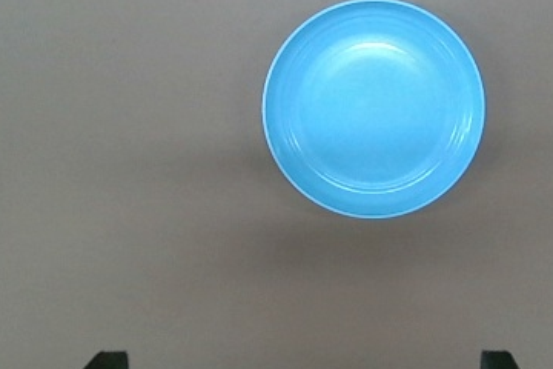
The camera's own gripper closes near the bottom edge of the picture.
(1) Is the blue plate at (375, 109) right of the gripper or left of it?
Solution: Right.
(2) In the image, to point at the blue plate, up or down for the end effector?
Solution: Up.
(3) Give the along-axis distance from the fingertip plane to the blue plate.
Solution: 0.387 m.
